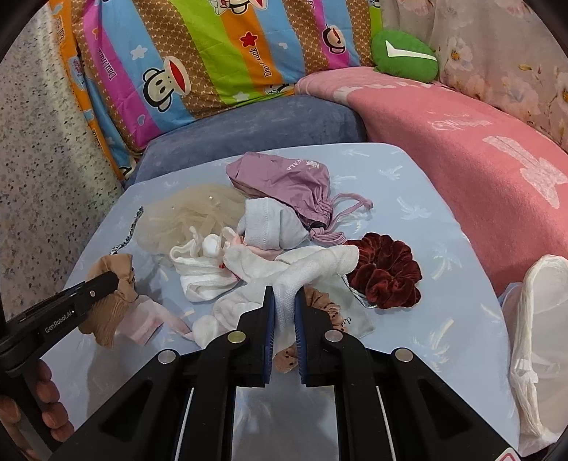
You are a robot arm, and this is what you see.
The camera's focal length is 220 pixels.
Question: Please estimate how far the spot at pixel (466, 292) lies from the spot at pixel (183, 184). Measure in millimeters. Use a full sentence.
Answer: The actual distance between the spot at pixel (466, 292) and the spot at pixel (183, 184) is close to 478 millimetres.

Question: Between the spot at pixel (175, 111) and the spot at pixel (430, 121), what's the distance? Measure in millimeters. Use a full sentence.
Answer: The Euclidean distance from the spot at pixel (175, 111) to the spot at pixel (430, 121) measures 843 millimetres.

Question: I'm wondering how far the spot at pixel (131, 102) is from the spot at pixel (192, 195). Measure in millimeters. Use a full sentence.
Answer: The spot at pixel (131, 102) lies at a distance from the spot at pixel (192, 195) of about 729 millimetres.

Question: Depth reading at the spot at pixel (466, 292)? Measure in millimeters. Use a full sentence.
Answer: Looking through the camera, the spot at pixel (466, 292) is about 164 millimetres away.

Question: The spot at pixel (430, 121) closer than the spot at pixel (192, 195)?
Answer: No.

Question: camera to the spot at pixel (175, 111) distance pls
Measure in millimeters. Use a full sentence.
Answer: Along the camera's viewing axis, the spot at pixel (175, 111) is 722 millimetres out.

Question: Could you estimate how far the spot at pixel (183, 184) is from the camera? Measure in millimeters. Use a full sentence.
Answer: The spot at pixel (183, 184) has a depth from the camera of 411 millimetres.

